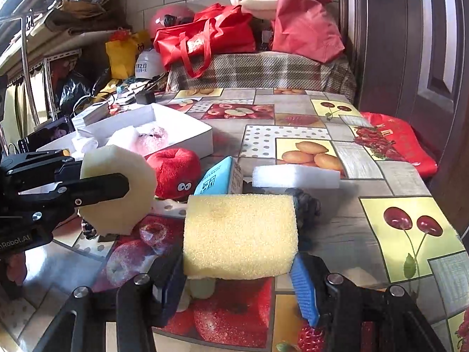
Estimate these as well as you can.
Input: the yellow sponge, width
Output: About 5.6 cm.
